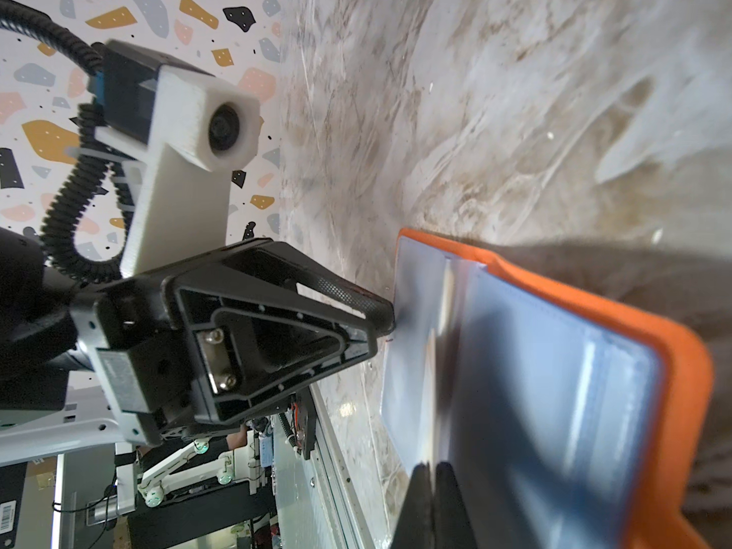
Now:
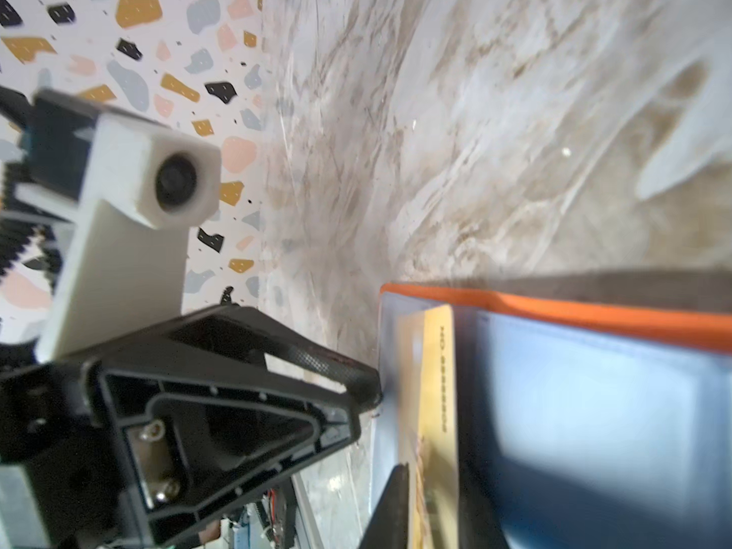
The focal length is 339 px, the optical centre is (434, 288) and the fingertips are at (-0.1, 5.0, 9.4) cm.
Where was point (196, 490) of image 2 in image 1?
[248, 384]
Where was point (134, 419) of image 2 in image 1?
[201, 325]
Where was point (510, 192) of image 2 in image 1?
[506, 163]
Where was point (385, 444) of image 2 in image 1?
[395, 364]
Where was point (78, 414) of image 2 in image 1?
[160, 319]
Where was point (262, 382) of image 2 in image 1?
[299, 304]
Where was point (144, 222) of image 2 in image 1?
[200, 165]
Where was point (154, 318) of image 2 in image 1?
[207, 246]
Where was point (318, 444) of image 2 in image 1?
[343, 356]
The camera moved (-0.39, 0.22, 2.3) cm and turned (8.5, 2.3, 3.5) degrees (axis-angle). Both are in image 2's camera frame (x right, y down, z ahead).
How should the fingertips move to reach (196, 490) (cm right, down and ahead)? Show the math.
In image 1: (248, 384)
Lens distortion: small, but non-square pixels can throw off triangulation
Estimated depth ≈ 11.9 cm
Right of the camera ≈ -8.4 cm
Down from the camera ≈ 6.7 cm
From the fingertips = (right, down, depth) - fingertips = (-8.4, 6.7, 11.9) - (-0.1, 5.0, 9.4) = (-8.3, 1.7, 2.5) cm
Is that point where the fingertips would close? no
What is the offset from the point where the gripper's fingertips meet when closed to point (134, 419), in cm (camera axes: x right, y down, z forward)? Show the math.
In image 1: (201, 325)
Lens distortion: small
Corrected for the turn = (201, 325) rotated by (-8.5, -2.3, -3.5) degrees = (177, 395)
Parallax in x = 177 - 134 = 43 px
Pixels from centre = 177 - 434 = -257 px
Depth = (focal length × move right - pixels from centre × move ahead) / parallax = (339 × (-0.39) - (-257) × 2.3) / 43 = (-132.21 - (-591.1)) / 43 = 458.89 / 43 = 10.7 cm
Right of the camera ≈ -9.5 cm
Down from the camera ≈ 3.9 cm
From the fingertips = (right, down, depth) - fingertips = (-9.5, 3.9, 10.7) - (-0.1, 5.0, 9.4) = (-9.4, -1.1, 1.3) cm
Is that point where the fingertips would close? no
